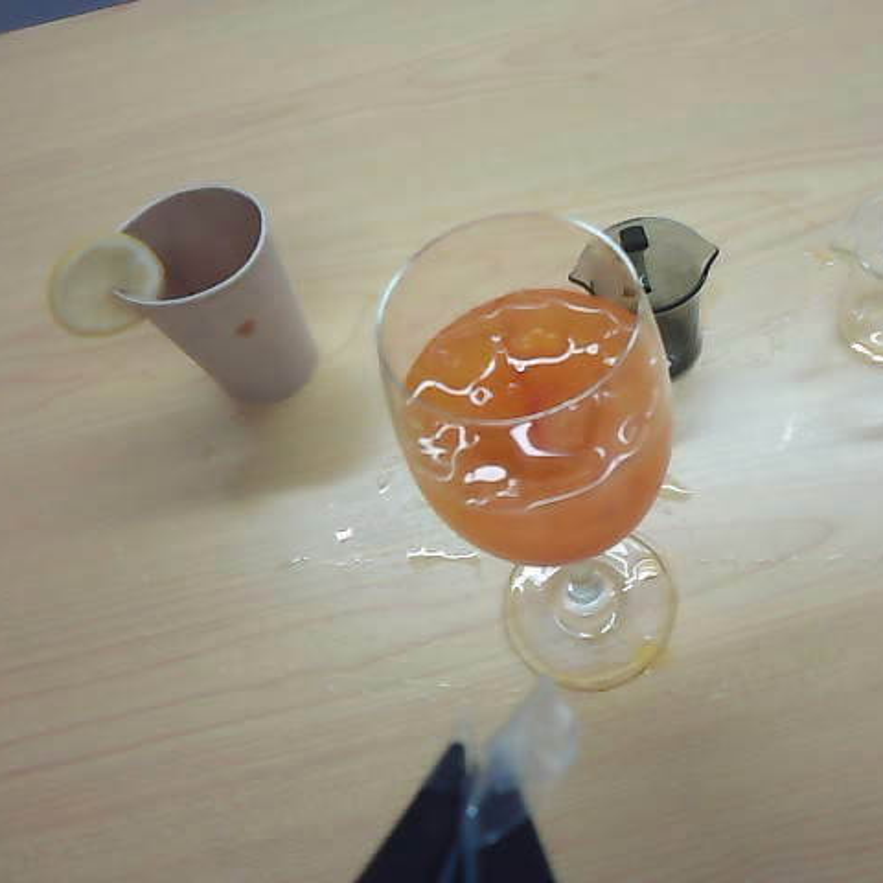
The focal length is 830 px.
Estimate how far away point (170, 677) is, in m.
0.38
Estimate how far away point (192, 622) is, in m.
0.39
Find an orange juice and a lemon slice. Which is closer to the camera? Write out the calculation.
Orange juice: at (528, 468), depth ≈ 20.4 cm
Lemon slice: at (111, 262), depth ≈ 36.4 cm
Compare the depths: 20.4 < 36.4
Closer to the camera: orange juice
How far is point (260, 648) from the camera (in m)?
0.38
